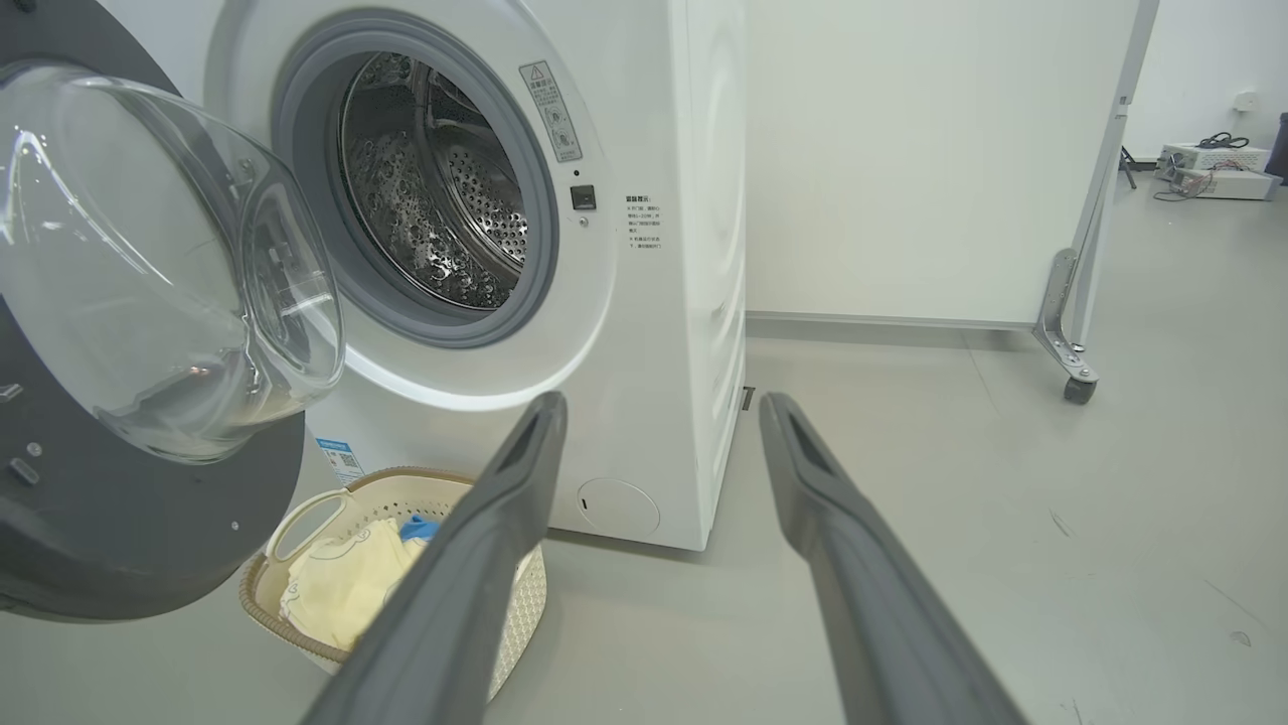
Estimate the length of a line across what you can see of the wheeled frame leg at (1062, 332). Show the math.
Real span: about 25.8 cm
Edge pixels: (1052, 267), (1074, 401)
Span in the image = sqrt((1074 - 1052)^2 + (401 - 267)^2) = 136 px
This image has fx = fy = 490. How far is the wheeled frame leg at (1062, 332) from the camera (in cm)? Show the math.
Depth = focal length * real span / span in the image = 490 * 25.8 / 136 = 93.0 cm
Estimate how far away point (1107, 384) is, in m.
0.900
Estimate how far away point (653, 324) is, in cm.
47.9
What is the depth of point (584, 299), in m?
0.502
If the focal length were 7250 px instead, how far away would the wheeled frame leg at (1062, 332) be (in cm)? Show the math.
Depth = focal length * real span / span in the image = 7250 * 25.8 / 136 = 1375.4 cm
